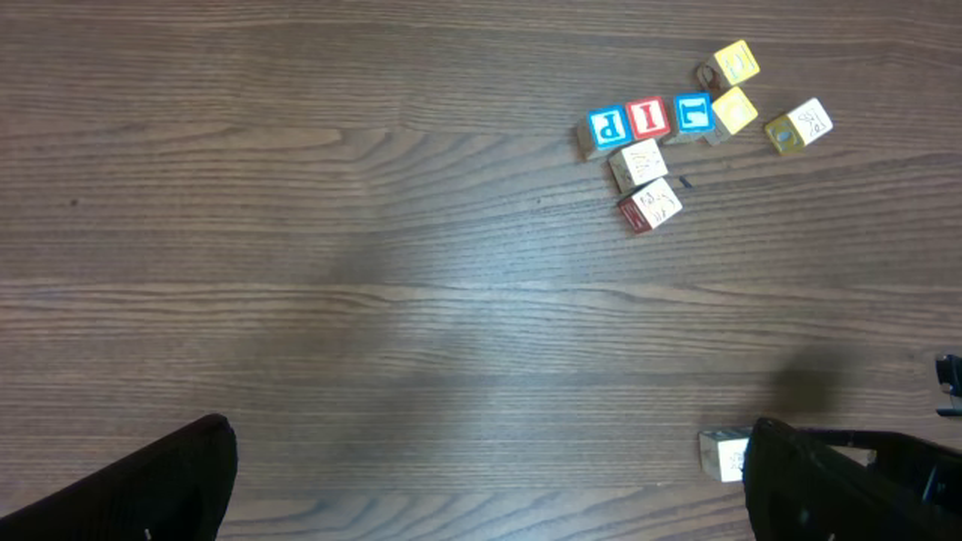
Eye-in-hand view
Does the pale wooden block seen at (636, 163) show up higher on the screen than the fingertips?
yes
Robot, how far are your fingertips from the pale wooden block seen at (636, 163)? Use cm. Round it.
33
